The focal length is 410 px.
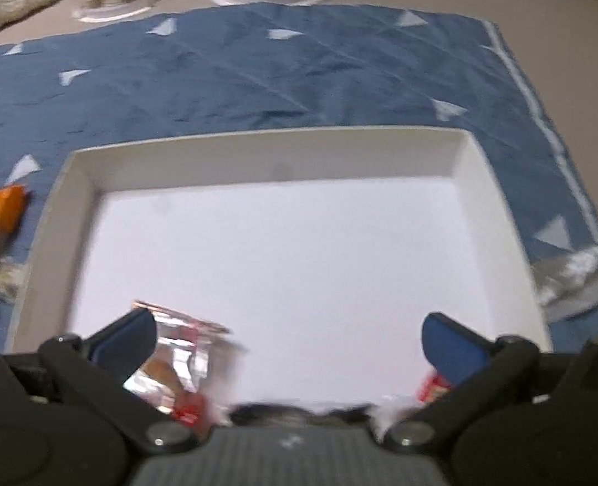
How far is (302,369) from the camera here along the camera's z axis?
253mm

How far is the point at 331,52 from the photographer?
44.0 centimetres

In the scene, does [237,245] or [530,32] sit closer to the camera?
[237,245]

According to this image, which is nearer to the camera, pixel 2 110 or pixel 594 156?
pixel 594 156

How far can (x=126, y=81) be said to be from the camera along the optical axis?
419 millimetres

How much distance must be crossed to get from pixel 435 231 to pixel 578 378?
0.825 ft

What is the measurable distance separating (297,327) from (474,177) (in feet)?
0.572

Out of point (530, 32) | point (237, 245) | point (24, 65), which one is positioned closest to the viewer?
point (237, 245)

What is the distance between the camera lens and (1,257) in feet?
0.976

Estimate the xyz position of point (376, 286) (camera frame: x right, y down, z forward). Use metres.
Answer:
(0.054, 0.031, 0.285)

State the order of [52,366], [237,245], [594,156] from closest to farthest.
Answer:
[52,366]
[237,245]
[594,156]

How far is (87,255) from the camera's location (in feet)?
0.991

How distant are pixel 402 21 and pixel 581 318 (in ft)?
1.400

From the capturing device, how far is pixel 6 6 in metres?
0.531

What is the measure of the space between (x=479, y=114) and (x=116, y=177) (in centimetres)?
36.3

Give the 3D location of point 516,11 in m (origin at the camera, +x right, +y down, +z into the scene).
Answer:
(0.394, -0.407, 0.575)

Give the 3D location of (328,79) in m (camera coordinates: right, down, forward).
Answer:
(0.033, -0.174, 0.415)

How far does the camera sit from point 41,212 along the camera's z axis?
33.0cm

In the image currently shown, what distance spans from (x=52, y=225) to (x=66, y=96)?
240mm

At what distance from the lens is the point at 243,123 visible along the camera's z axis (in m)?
0.378

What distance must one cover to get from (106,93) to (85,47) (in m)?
0.148

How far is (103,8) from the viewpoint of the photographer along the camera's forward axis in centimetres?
56.9

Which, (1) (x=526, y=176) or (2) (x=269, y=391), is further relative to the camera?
(1) (x=526, y=176)
